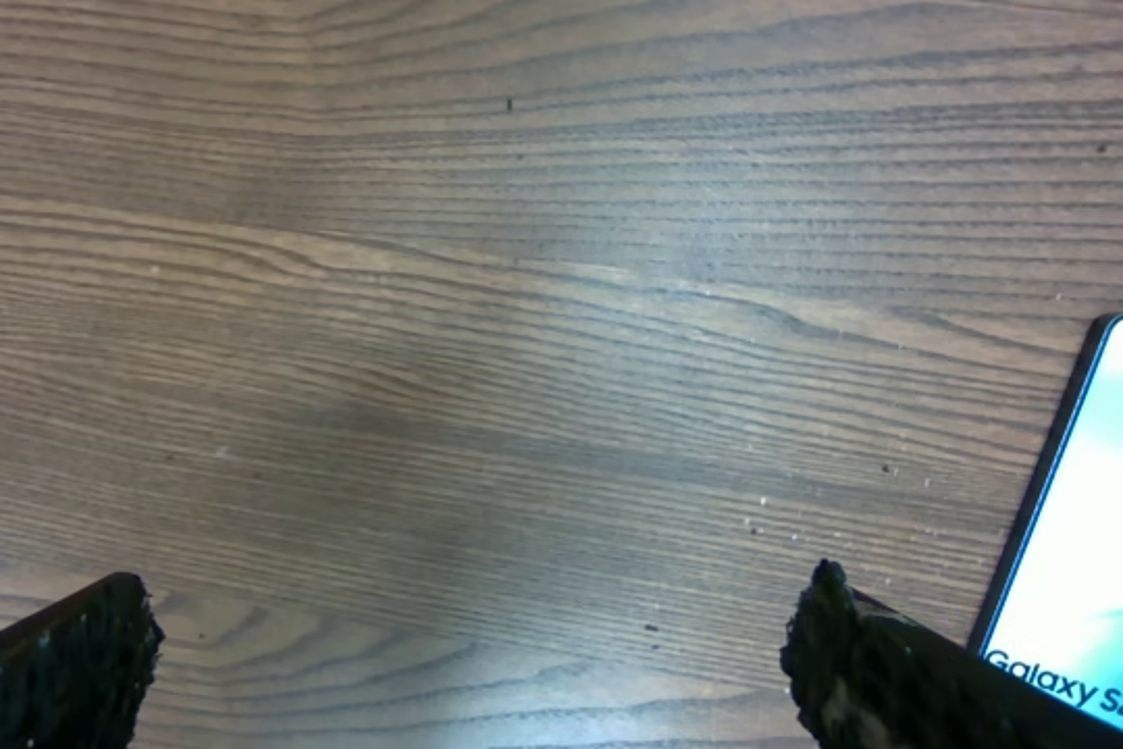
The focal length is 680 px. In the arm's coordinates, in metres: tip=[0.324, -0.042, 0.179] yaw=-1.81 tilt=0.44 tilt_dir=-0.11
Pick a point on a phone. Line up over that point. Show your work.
Phone: at (1061, 623)
Going straight down, the gripper lands at: (508, 448)
Gap right in the image ≈ 0.218 m
Gap up in the image ≈ -0.064 m
Image right, in the arm's axes = (cos(yaw), sin(yaw)) = (cos(-1.81), sin(-1.81)) = (-0.237, -0.972)
Image up, in the arm's axes = (-sin(yaw), cos(yaw)) = (0.972, -0.237)
Move = gap right × image right + gap up × image up = 0.218 × (-0.237, -0.972) + (-0.064) × (0.972, -0.237) = (-0.114, -0.197) m
New position = tip + move = (0.324, -0.042) + (-0.114, -0.197) = (0.210, -0.239) m
Distance to move = √((-0.114)² + (-0.197)²) = 0.228 m
Lined up to begin with (within 0.02 m)? 0.228 ≥ 0.02, so no
